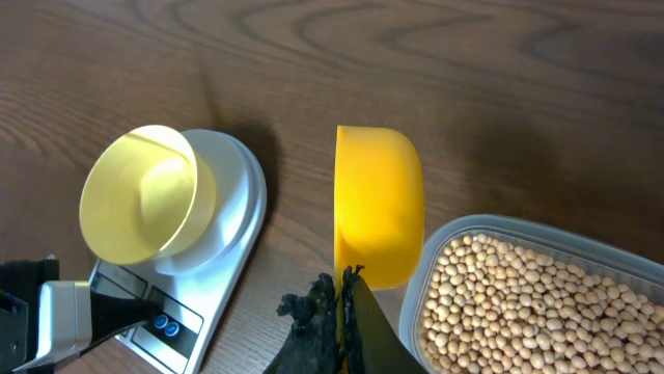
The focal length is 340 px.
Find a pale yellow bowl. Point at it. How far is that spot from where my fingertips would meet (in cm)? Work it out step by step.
Where the fingertips would meet: at (328, 309), depth: about 9.5 cm
Pale yellow bowl: at (148, 198), depth: about 32.4 cm
Ahead = object depth - fingertip depth = 32.4 - 9.5 = 22.9 cm
Right of the fingertips: about -17.4 cm
Down from the fingertips: about -2.2 cm
Distance = sqrt(ahead^2 + right^2 + down^2) = sqrt(22.9^2 + (-17.4)^2 + (-2.2)^2) = 28.8 cm
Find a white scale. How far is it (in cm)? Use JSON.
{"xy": [188, 281], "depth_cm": 30.7}
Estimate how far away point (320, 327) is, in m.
0.07
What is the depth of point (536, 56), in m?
0.30
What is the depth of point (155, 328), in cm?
30.7
